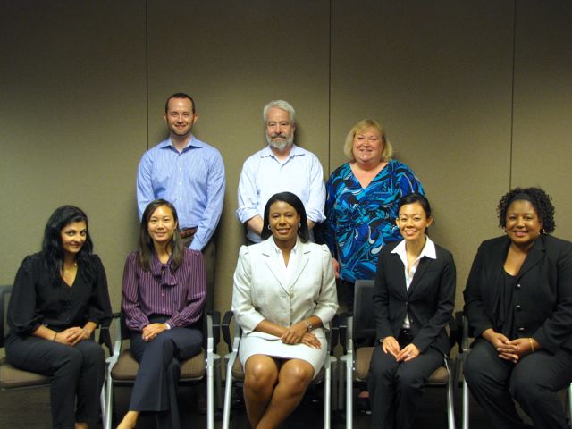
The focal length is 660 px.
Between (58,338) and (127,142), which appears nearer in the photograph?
(58,338)

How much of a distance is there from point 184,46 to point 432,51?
1.84 metres

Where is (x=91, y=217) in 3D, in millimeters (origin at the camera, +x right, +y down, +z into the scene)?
(-1482, 24, 5004)

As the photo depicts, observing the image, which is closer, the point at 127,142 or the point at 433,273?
the point at 433,273

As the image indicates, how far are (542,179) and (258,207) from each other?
7.01ft

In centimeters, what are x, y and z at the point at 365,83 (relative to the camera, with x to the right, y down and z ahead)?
(59, -97, 489)

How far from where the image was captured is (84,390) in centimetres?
352

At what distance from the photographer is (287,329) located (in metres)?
3.59

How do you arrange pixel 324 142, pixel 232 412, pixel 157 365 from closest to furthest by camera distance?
pixel 157 365, pixel 232 412, pixel 324 142

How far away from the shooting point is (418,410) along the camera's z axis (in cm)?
415

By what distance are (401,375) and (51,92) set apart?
3318 millimetres

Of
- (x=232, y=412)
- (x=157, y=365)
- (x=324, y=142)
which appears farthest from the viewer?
(x=324, y=142)

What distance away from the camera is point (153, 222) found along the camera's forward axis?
3838 millimetres

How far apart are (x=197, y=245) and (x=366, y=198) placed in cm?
118

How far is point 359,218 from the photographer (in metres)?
4.27

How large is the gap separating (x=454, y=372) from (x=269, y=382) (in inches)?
41.3

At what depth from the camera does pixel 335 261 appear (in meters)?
4.39

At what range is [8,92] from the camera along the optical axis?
4.91 meters

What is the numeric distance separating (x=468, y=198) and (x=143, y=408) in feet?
9.29

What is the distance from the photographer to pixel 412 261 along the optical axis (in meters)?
3.65

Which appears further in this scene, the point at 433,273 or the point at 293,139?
the point at 293,139

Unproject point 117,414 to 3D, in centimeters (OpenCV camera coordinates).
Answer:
(-105, 124, 407)

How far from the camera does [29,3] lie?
16.0 feet
